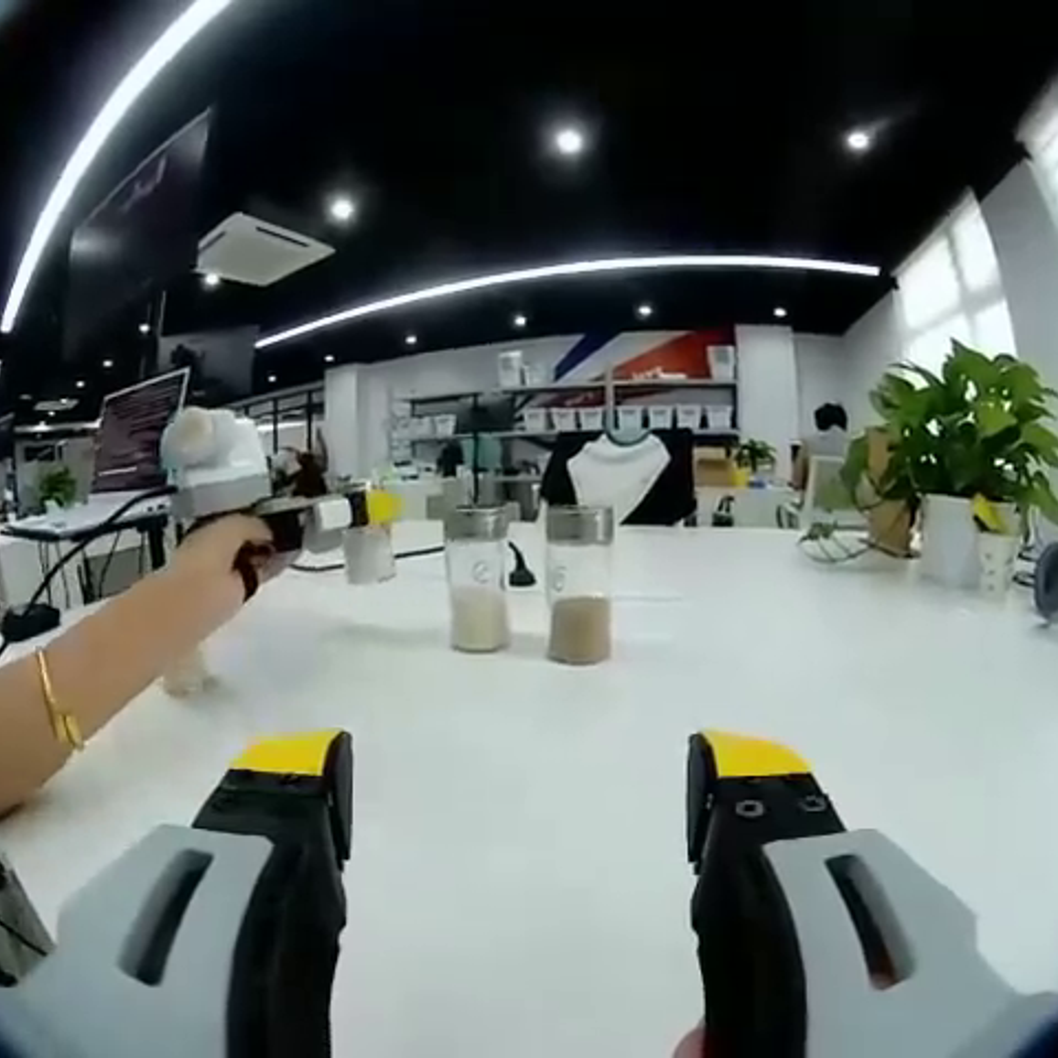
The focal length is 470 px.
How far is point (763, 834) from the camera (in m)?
0.061
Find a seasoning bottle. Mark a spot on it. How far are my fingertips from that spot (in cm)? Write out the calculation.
Where the fingertips would meet: pixel (559, 718), depth ~ 12.8 cm
Seasoning bottle: pixel (576, 530), depth ~ 34.5 cm
Forward = object depth - fingertip depth = 34.5 - 12.8 = 21.7 cm
Right of the fingertips ~ 3.0 cm
Down from the fingertips ~ -5.4 cm
Straight-line distance = sqrt(forward**2 + right**2 + down**2) = sqrt(21.7**2 + 3.0**2 + (-5.4)**2) = 22.6 cm
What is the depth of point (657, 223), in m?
3.061
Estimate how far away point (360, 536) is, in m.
0.382
